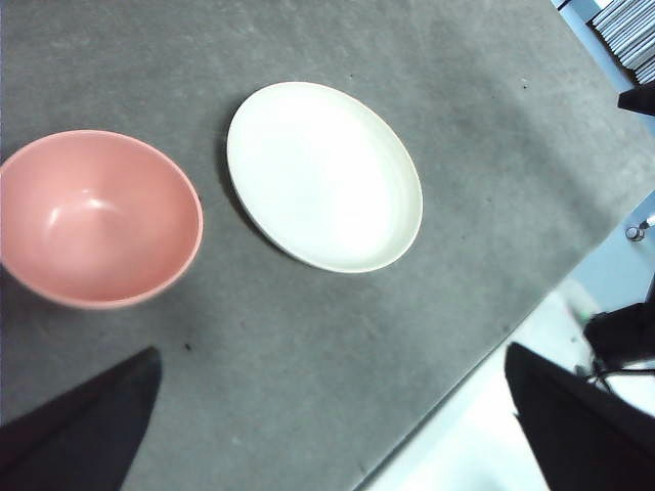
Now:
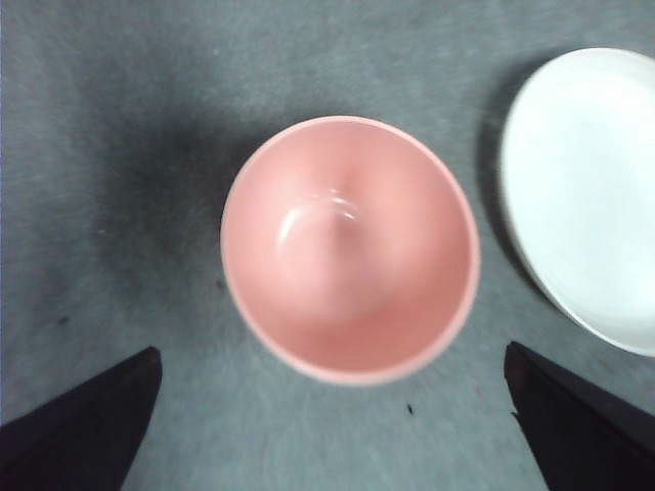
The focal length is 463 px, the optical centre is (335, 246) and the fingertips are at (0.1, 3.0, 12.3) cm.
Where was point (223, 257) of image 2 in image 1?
out of view
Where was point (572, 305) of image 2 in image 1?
[304, 253]
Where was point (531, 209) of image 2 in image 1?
[260, 193]
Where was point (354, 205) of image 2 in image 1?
[111, 201]
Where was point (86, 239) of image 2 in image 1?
out of view
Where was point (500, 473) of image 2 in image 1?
[269, 378]
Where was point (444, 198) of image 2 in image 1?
[176, 183]
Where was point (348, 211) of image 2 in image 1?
[106, 206]
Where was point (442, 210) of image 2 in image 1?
[177, 191]
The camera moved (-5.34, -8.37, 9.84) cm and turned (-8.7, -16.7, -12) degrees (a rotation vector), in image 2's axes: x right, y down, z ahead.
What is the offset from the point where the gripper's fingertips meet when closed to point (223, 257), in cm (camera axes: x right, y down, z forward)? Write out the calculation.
Match in image 1: out of view, so can't triangulate
Depth ≈ 19.7 cm
Right of the camera = (x − centre x) × depth ÷ focal length = (223 − 335) × 19.7 ÷ 463 = -4.8 cm
Down from the camera = (y − centre y) × depth ÷ focal length = (257 − 246) × 19.7 ÷ 463 = 0.5 cm
From the fingertips = (right, down, depth) − fingertips = (-4.8, 0.5, 19.7) − (0.1, 3.0, 12.3) = (-4.9, -2.5, 7.4) cm
Between the fingers? no
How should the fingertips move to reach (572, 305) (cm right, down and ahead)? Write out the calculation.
Match in image 1: (304, 253)
Lens distortion: small
Corrected for the turn = (304, 253) rotated by (8.7, 16.7, 12) degrees = (447, 189)
Shift in x = 447 − 572 = -125 px
Pixels from centre = 447 − 335 = 112 px
Depth = (focal length × move right − pixels from centre × move ahead) ÷ shift = (463 × (-5.34) − 112 × 9.84) ÷ (-125) = (-2472.42 − 1102.08) ÷ (-125) = -3574.5 ÷ (-125) = 28.6 cm
Right of the camera = (x − centre x) × depth ÷ focal length = (572 − 335) × 28.6 ÷ 463 = 14.6 cm
Down from the camera = (y − centre y) × depth ÷ focal length = (305 − 246) × 28.6 ÷ 463 = 3.6 cm
From the fingertips = (right, down, depth) − fingertips = (14.6, 3.6, 28.6) − (0.1, 3.0, 12.3) = (14.5, 0.6, 16.3) cm
Between the fingers? no
